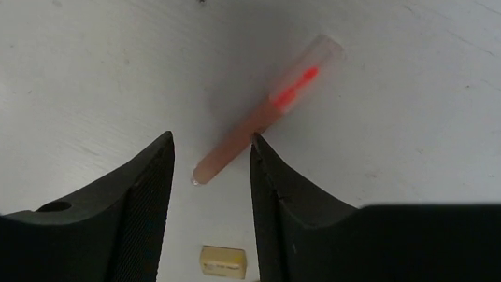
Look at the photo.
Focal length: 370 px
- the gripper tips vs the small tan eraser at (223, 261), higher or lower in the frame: higher
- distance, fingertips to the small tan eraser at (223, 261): 0.156 metres
